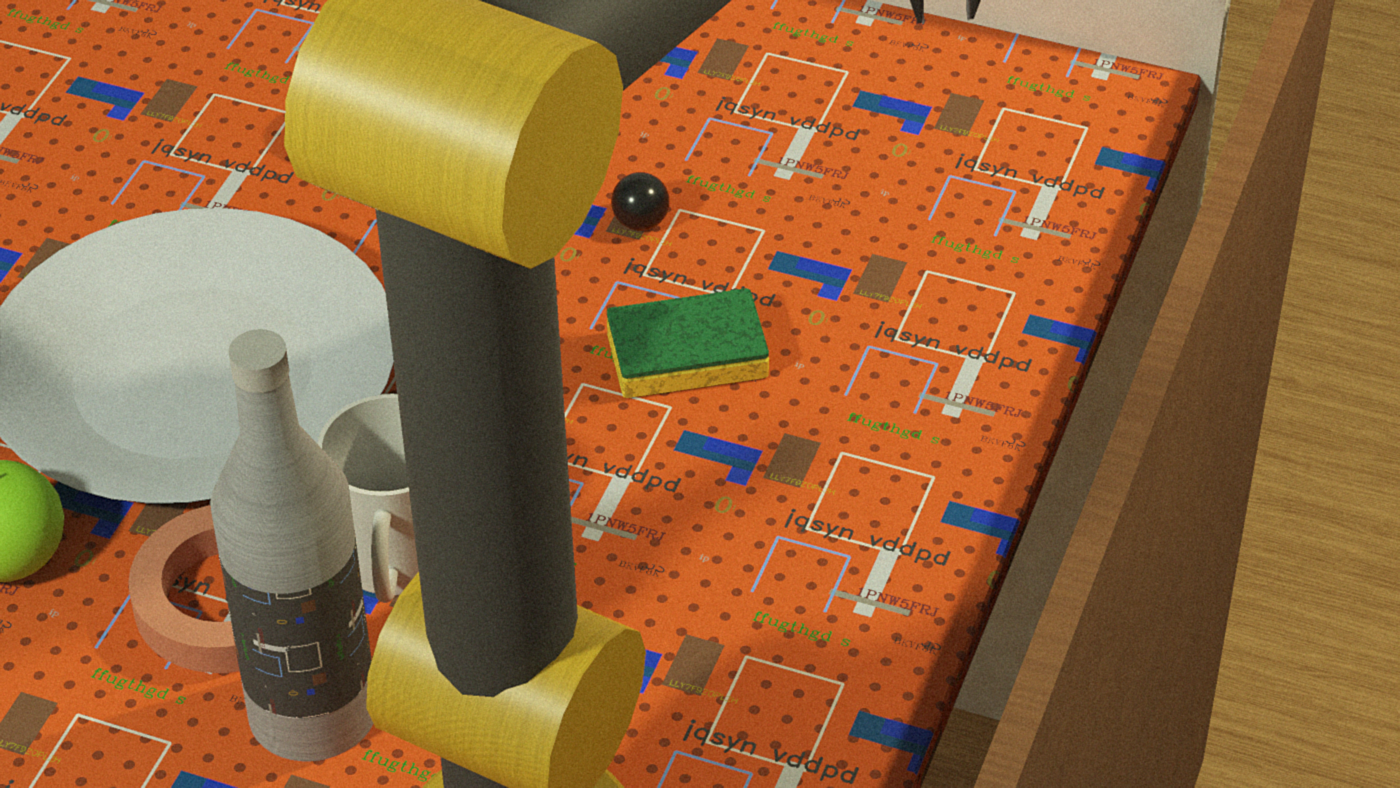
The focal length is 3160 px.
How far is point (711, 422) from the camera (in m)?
2.02
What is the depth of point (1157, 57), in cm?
226.1
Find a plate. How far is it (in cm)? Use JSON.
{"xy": [160, 340], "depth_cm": 207.4}
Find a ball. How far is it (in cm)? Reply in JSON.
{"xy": [640, 201], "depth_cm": 212.1}
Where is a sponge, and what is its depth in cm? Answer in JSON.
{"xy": [687, 342], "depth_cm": 203.9}
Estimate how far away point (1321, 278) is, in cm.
324.3
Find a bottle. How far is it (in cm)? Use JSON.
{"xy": [290, 568], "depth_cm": 171.5}
